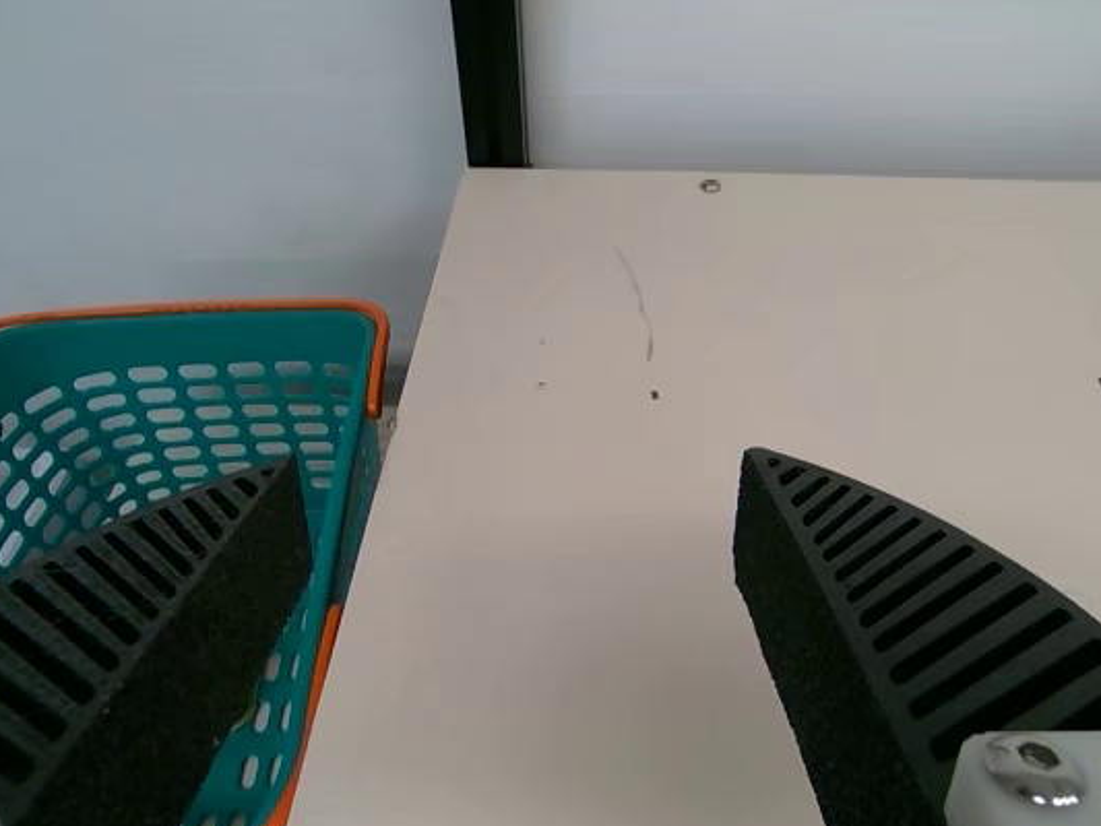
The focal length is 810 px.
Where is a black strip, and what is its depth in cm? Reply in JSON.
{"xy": [486, 13], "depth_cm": 49.2}
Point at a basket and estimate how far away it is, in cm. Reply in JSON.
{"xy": [60, 420], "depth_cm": 55.4}
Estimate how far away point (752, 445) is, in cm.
38.7
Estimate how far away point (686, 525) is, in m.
0.356
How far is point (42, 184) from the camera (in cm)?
64.5
